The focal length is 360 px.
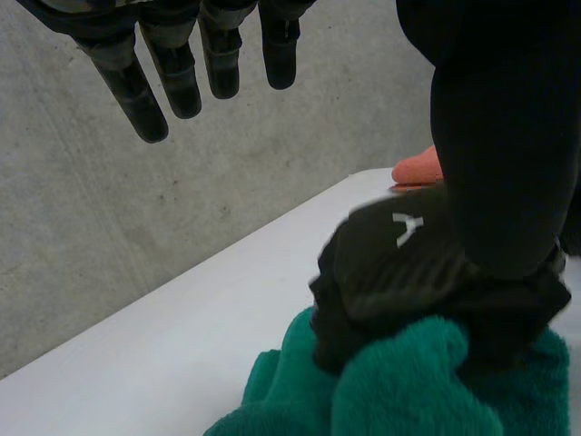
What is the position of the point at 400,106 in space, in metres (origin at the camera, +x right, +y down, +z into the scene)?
(0.351, -0.367, 1.139)

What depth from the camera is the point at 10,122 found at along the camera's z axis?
20.60 inches

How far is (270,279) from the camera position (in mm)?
539

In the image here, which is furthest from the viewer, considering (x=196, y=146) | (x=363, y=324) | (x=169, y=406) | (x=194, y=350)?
(x=196, y=146)

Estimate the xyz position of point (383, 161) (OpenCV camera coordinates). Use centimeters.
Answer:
(28.3, -18.4, 109.5)

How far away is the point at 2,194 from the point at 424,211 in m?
0.601

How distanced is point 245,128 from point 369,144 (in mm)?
428

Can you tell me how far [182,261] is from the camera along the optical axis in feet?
2.302

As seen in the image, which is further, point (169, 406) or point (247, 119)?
point (247, 119)

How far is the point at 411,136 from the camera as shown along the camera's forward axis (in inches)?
46.84

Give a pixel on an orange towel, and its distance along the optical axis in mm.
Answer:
[419,167], 655 mm

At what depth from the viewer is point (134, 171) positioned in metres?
0.639

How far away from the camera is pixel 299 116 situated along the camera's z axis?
2.869 ft

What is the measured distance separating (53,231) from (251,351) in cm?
40.1

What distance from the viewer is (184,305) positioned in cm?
55.4

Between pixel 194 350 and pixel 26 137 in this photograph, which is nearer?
pixel 194 350

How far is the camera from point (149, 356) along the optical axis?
0.444 m

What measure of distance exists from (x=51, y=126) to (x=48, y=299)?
274mm
